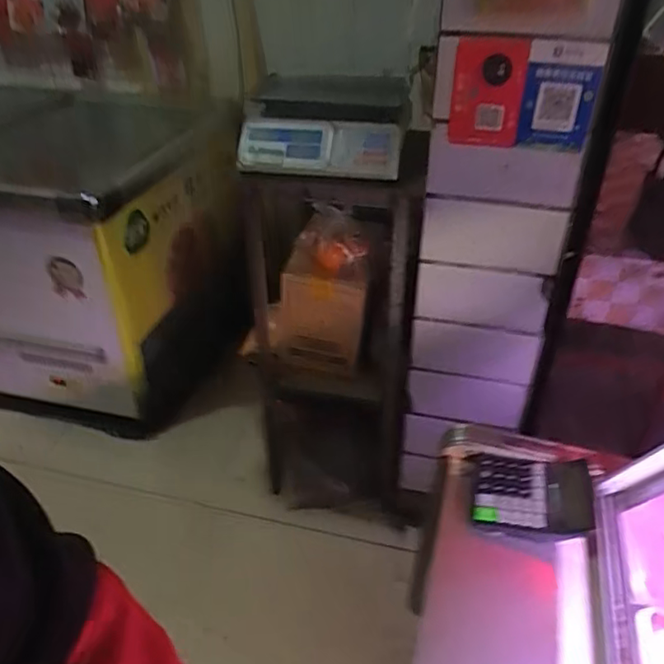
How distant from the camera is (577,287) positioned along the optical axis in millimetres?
1515

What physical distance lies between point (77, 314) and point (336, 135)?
0.946m

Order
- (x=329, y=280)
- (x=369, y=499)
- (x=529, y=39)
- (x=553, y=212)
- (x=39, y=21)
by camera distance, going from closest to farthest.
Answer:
(x=529, y=39)
(x=553, y=212)
(x=329, y=280)
(x=369, y=499)
(x=39, y=21)

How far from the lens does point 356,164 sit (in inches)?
45.55

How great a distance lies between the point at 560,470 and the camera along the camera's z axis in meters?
0.791

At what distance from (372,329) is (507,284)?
342 mm

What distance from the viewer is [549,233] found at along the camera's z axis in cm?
114.5

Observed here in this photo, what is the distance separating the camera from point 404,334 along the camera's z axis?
4.645ft

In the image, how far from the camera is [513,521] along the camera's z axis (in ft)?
2.396

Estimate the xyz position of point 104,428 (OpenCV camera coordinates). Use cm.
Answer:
(-73.3, 31.1, 190.9)

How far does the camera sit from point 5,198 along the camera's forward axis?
61.00 inches

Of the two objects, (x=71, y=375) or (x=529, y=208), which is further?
(x=71, y=375)

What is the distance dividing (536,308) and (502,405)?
0.876 ft

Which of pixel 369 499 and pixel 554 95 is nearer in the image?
pixel 554 95

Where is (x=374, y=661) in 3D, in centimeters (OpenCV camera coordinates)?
(10.1, 78.2, 140.7)

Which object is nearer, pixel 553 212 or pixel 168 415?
pixel 553 212

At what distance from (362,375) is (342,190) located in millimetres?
449

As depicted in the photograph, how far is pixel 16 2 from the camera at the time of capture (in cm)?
212.5

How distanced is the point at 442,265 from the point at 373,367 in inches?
14.42

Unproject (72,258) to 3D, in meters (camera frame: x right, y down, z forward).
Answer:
(-0.695, -0.197, 1.586)

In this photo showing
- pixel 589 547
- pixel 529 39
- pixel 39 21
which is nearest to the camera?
pixel 589 547

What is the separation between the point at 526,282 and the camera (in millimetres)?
1225

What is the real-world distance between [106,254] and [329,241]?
609mm
